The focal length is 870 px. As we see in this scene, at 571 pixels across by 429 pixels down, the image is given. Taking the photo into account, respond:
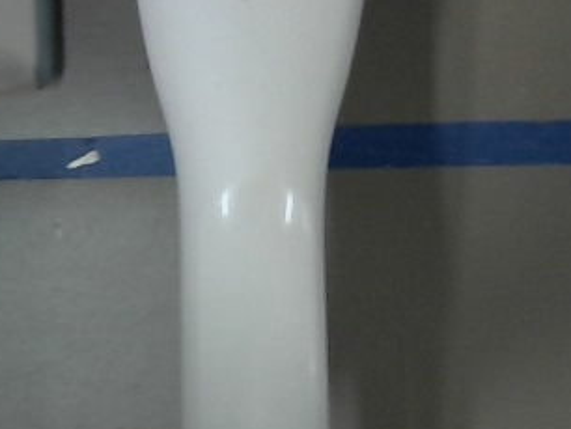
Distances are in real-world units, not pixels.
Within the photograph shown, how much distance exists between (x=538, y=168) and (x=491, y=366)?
0.048 m

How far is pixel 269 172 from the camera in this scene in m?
0.139

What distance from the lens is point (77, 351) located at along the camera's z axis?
21.3 centimetres

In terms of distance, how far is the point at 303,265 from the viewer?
0.140 m

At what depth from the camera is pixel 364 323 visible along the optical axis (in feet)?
0.690

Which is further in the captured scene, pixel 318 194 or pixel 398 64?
pixel 398 64

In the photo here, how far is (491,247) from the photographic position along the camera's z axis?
20.7 centimetres

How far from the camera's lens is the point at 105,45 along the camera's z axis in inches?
7.88

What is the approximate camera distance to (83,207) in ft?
0.678

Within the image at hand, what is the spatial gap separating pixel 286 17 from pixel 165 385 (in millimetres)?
110

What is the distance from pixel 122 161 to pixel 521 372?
4.23 inches

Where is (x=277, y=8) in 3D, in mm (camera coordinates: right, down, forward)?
(-2, -32, 137)

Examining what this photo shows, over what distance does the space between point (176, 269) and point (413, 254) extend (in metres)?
0.056

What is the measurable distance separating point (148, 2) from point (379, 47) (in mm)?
72

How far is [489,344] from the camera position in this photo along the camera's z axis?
0.211 meters

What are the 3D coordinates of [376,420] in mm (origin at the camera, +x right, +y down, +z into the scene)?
(22, 51, 214)

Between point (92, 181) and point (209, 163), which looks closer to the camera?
point (209, 163)

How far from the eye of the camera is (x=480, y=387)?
0.213m

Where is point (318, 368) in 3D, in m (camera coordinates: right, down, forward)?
(0.005, 0.025, 0.141)

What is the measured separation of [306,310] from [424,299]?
0.246ft

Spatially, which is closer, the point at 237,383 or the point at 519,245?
the point at 237,383
